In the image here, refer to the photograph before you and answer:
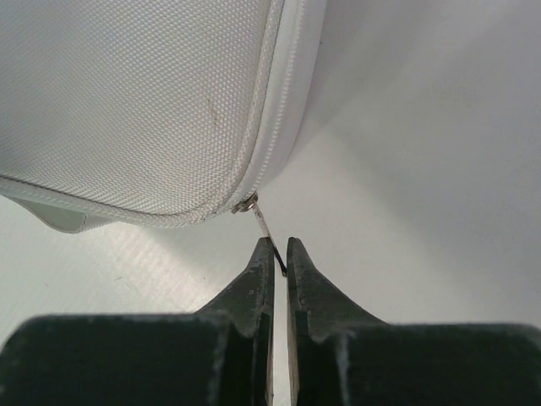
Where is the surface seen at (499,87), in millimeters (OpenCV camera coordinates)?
(130, -66, 199)

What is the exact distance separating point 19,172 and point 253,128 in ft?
0.338

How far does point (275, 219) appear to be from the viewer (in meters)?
0.227

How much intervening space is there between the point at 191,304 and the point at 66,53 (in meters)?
0.160

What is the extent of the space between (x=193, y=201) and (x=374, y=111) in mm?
127

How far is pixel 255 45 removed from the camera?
13.2 cm

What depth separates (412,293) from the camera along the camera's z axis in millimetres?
215

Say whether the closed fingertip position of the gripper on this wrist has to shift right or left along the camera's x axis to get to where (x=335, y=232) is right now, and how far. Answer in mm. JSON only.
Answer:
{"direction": "right", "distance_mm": 35}

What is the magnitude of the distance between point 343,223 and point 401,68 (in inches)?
3.84

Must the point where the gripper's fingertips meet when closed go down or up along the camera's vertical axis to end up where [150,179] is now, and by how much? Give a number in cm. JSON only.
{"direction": "up", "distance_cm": 2.6}

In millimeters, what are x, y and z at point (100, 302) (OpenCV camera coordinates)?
(-117, 68, 253)

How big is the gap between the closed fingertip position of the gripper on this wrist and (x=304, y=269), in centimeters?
4.4

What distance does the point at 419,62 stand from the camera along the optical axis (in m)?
0.206

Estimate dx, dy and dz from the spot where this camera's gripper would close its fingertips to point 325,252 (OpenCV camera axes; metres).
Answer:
(0.029, 0.013, 0.073)

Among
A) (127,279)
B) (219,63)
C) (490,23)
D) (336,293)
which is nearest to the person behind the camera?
(336,293)

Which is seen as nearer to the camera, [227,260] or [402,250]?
[402,250]

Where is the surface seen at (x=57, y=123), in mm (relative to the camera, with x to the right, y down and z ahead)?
(-87, -32, 151)

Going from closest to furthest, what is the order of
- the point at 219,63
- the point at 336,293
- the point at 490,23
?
1. the point at 336,293
2. the point at 219,63
3. the point at 490,23

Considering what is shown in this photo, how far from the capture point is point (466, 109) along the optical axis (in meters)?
0.203

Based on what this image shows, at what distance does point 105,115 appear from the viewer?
14.6 cm

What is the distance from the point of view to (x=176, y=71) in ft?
0.452

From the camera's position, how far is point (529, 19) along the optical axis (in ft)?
0.636

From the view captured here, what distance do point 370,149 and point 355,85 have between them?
0.039 metres

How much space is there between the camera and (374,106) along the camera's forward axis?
212 mm

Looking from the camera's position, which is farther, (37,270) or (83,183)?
(37,270)

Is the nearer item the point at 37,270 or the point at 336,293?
the point at 336,293

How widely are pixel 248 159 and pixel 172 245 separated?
12.6 centimetres
